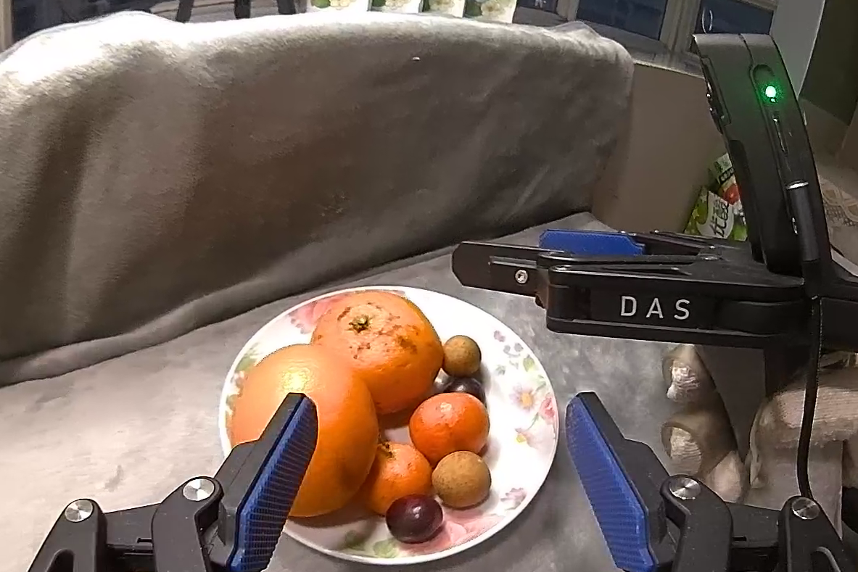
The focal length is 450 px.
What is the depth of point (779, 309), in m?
0.101
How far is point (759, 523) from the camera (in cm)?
6.3
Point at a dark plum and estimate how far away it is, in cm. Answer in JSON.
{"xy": [415, 516], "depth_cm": 16.6}
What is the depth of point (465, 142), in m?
0.346
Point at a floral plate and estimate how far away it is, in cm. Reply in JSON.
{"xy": [521, 398], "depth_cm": 24.3}
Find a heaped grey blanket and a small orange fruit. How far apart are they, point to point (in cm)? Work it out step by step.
Heaped grey blanket: at (106, 188), depth ≈ 20.4 cm
Small orange fruit: at (448, 424), depth ≈ 20.7 cm
Difference in the image plane ≈ 23.6 cm
Depth difference = 20.7 − 20.4 = 0.3 cm
Distance = √(difference in the image plane² + depth difference²) = √(23.6² + 0.3²) = 23.6 cm
